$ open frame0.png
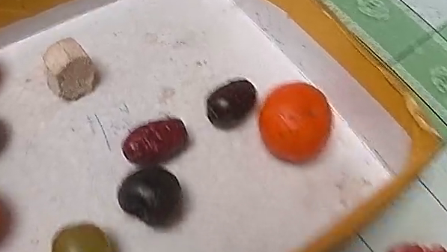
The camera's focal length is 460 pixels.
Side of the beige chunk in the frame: left.
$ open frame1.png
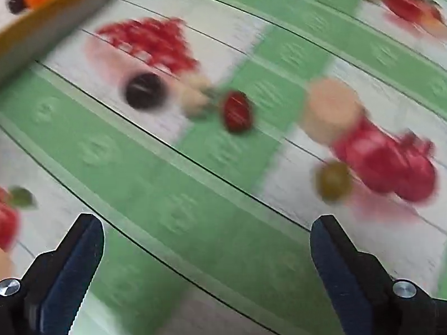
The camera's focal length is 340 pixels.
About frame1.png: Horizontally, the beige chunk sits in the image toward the right.
